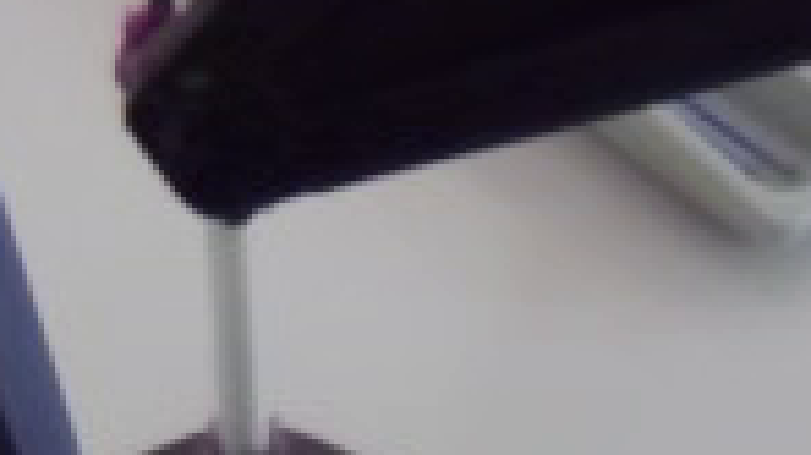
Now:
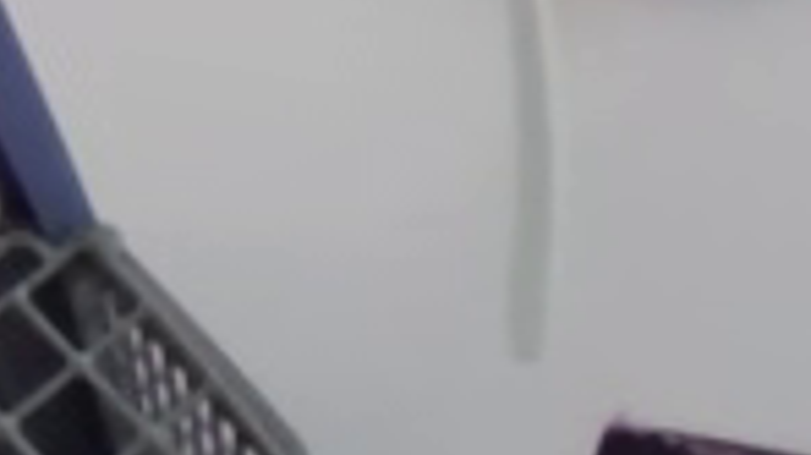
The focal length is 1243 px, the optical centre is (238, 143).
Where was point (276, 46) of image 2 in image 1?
[283, 311]
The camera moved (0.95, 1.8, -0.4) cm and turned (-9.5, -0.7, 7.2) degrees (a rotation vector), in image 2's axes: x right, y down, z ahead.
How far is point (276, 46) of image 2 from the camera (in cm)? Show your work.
In image 1: (283, 311)
Lens distortion: small
Without the rotation = (283, 311) rotated by (9.5, 0.7, -7.2) degrees = (305, 97)
Parallax in y = 97 - 46 = 51 px
Pixels from centre = 97 - 143 = -46 px
Depth = (focal length * move down - pixels from centre * move ahead) / parallax = (1243 * 1.8 - (-46) * (-0.4)) / 51 = (2237.4 - 18.4) / 51 = 2219 / 51 = 43.5 cm
